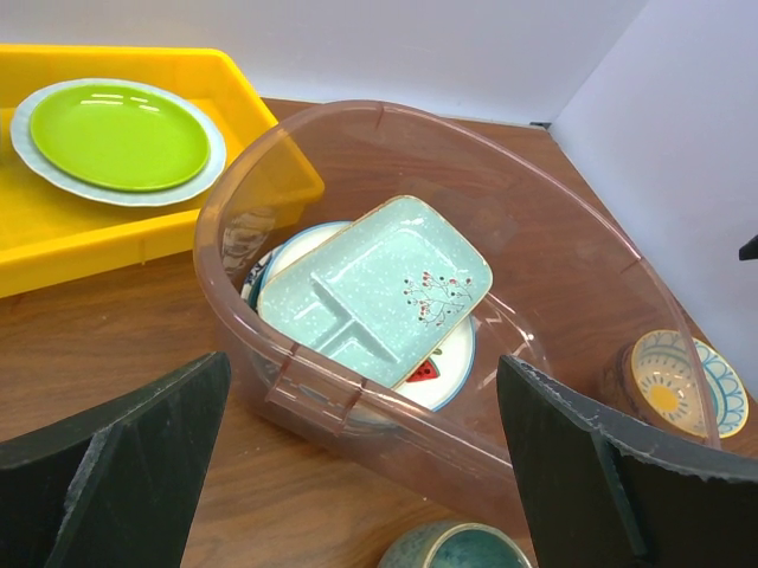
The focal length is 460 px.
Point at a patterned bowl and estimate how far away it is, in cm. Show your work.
Pixel: (486, 541)
Edges: (392, 544), (515, 544)
Size in pixels = 515 − 392 = 123 px
Actual size ≈ 8.6 cm
Distance = focal length × actual size ÷ size in pixels = 460 × 8.6 ÷ 123 = 32.2 cm
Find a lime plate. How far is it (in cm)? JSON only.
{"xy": [116, 136], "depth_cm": 44.4}
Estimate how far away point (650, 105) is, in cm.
82.7
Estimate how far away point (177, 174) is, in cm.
44.7
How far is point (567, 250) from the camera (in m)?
0.504
